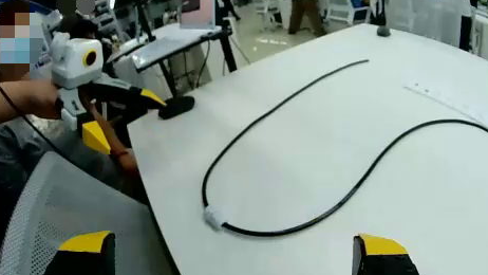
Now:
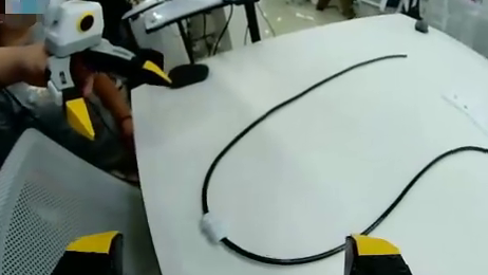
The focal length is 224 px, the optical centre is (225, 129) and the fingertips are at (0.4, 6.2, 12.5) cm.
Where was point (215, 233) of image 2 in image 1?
[217, 221]
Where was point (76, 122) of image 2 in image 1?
[93, 140]
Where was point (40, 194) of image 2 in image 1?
[62, 210]
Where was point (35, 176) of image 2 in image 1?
[56, 194]
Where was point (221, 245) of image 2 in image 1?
[223, 230]
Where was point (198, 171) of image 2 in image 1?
[196, 180]
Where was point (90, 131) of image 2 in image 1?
[107, 148]
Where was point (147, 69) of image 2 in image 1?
[145, 96]
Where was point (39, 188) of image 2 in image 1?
[60, 206]
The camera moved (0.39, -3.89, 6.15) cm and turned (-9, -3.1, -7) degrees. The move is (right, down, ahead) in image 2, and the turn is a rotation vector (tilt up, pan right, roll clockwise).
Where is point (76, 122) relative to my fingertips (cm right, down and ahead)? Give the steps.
Match in image 1: (93, 140)
Lens distortion: too large to triangulate
Depth by eye ≈ 19.6 cm
Right of the camera ≈ -15.5 cm
Down from the camera ≈ -0.8 cm
From the fingertips = (right, down, depth) - fingertips = (-15.5, -0.8, 19.6) - (0.4, 6.2, 12.5) = (-15.9, -7.0, 7.1) cm
Would closing now pinch that exact spot? no
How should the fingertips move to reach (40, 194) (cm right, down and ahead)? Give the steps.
Match in image 1: (62, 210)
Lens distortion: too large to triangulate
Depth by eye ≈ 18.3 cm
Right of the camera ≈ -21.2 cm
Down from the camera ≈ 7.4 cm
From the fingertips = (right, down, depth) - fingertips = (-21.2, 7.4, 18.3) - (0.4, 6.2, 12.5) = (-21.6, 1.2, 5.8) cm
Would closing now pinch that exact spot? no
